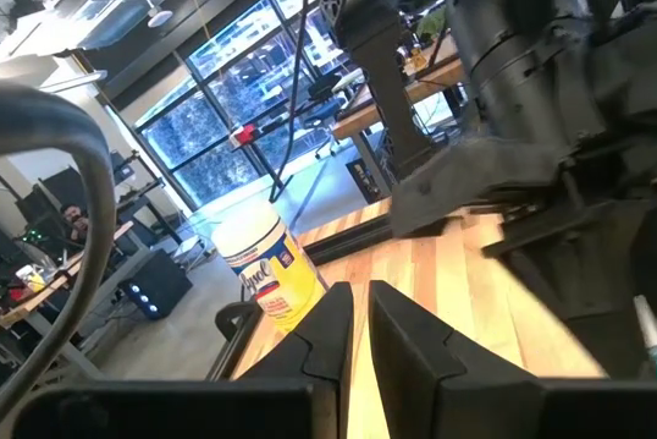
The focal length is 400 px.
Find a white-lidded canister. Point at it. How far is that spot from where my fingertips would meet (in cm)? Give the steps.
Where the fingertips would meet: pixel (362, 291), depth ~ 11.0 cm
White-lidded canister: pixel (254, 242), depth ~ 55.7 cm
Ahead = object depth - fingertip depth = 55.7 - 11.0 = 44.7 cm
Right of the fingertips ~ -11.1 cm
Down from the fingertips ~ 0.9 cm
Total distance = sqrt(ahead**2 + right**2 + down**2) = sqrt(44.7**2 + (-11.1)**2 + 0.9**2) = 46.1 cm
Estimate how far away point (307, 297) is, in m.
0.60
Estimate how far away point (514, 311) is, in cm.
44.8
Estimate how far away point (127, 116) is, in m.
5.38
